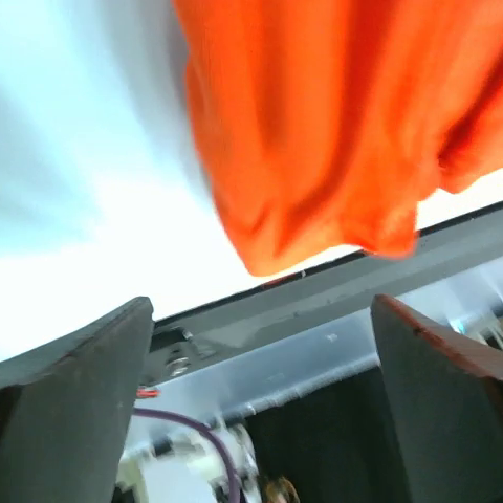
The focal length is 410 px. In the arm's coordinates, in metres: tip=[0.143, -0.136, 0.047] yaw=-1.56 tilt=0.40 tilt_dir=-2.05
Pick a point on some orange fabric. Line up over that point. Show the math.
Orange fabric: pixel (337, 109)
Going straight down, the gripper lands at: (248, 270)
Gap right in the image ≈ 0.031 m
Gap up in the image ≈ 0.063 m
Image right, in the arm's axes = (cos(yaw), sin(yaw)) = (cos(-1.56), sin(-1.56)) = (0.011, -1.000)
Image up, in the arm's axes = (-sin(yaw), cos(yaw)) = (1.000, 0.011)
Move = gap right × image right + gap up × image up = 0.031 × (0.011, -1.000) + 0.063 × (1.000, 0.011) = (0.063, -0.030) m
Target = tip + move = (0.143, -0.136) + (0.063, -0.030) = (0.206, -0.166) m
Length of the move = √(0.063² + (-0.030)²) = 0.070 m
Already lined up (within 0.02 m)? 0.070 ≥ 0.02, so no
